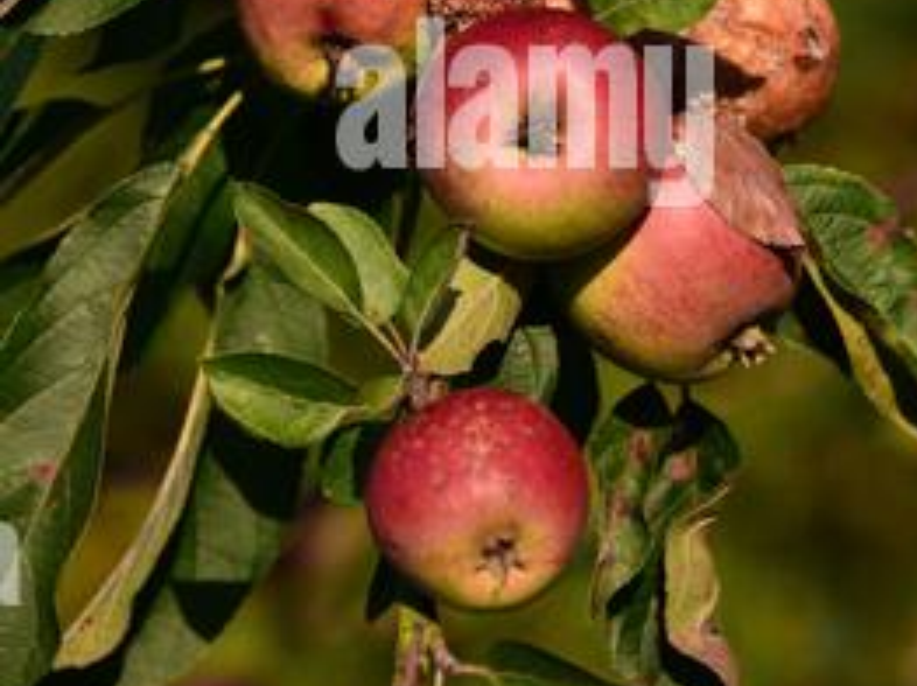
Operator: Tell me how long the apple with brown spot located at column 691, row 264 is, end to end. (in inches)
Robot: 2.4 in.
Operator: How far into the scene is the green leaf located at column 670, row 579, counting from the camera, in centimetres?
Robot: About 90.4 cm from the camera.
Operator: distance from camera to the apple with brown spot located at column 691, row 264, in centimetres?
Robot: Somewhere near 87.6 cm.
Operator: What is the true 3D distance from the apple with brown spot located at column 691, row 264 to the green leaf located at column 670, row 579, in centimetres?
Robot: About 8.5 cm apart.
